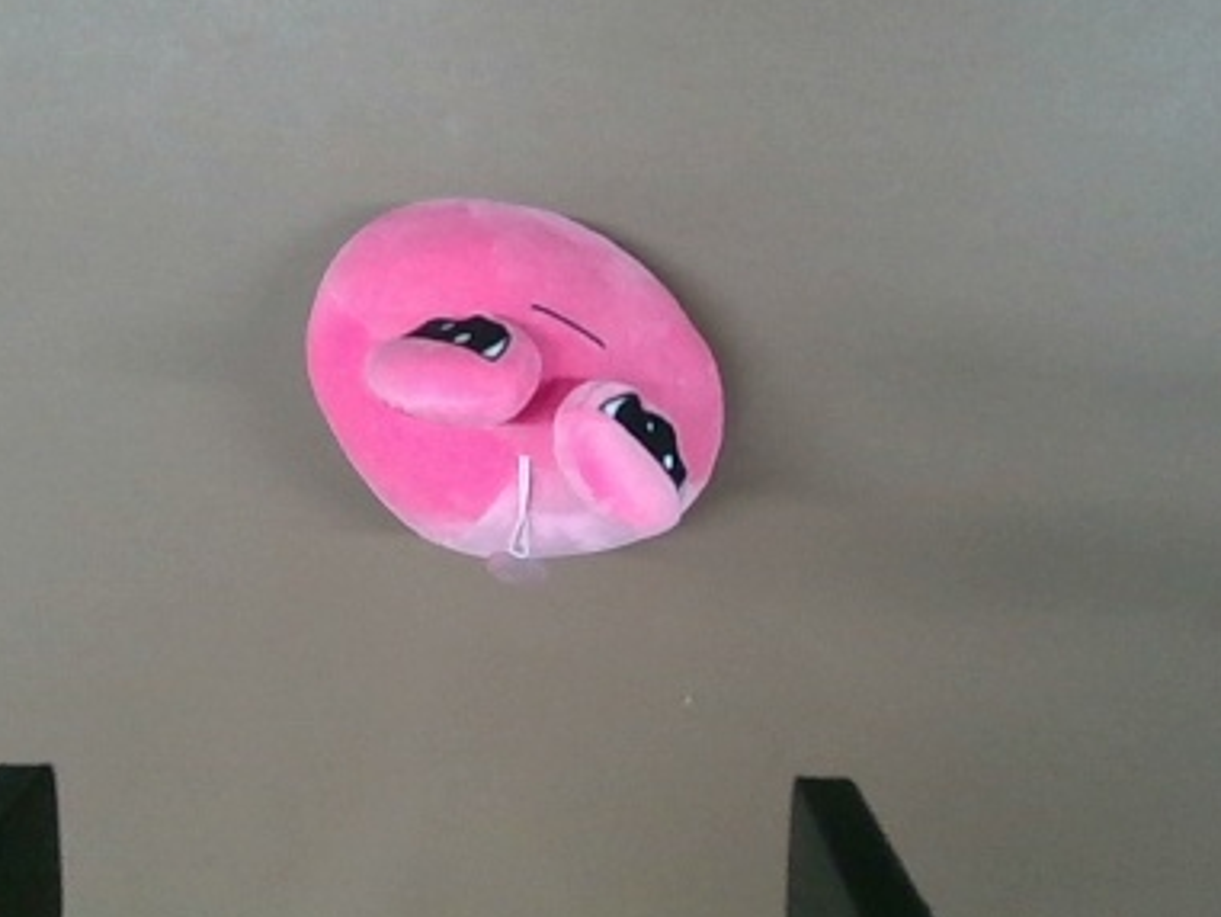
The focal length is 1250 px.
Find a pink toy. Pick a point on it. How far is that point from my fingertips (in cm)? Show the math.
Where the fingertips would meet: at (425, 855), depth ~ 16.4 cm
Pink toy: at (517, 386), depth ~ 43.3 cm
Ahead = object depth - fingertip depth = 43.3 - 16.4 = 26.9 cm
Right of the fingertips ~ 1.5 cm
Down from the fingertips ~ -6.2 cm
Total distance = sqrt(ahead**2 + right**2 + down**2) = sqrt(26.9**2 + 1.5**2 + (-6.2)**2) = 27.6 cm
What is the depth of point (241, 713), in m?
0.654
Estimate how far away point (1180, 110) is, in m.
0.550
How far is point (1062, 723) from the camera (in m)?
0.611
